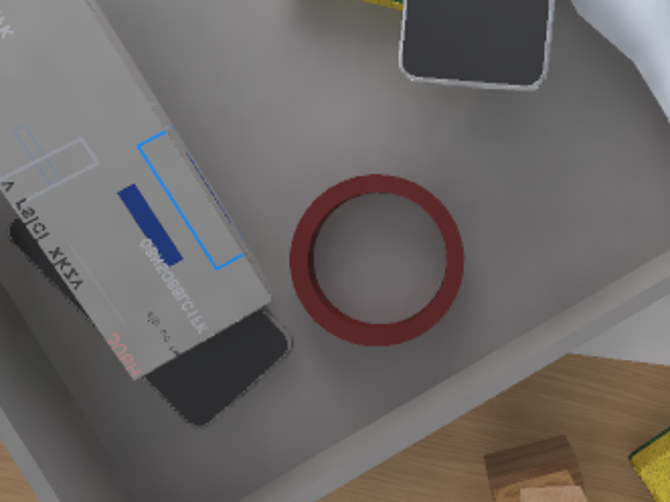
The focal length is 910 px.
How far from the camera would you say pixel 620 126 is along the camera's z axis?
1.686 feet

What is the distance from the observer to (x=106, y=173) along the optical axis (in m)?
0.460

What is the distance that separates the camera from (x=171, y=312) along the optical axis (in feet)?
1.554

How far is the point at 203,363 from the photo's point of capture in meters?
0.539

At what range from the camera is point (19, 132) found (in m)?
0.454

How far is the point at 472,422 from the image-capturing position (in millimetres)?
534

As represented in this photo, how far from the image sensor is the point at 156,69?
0.543 m
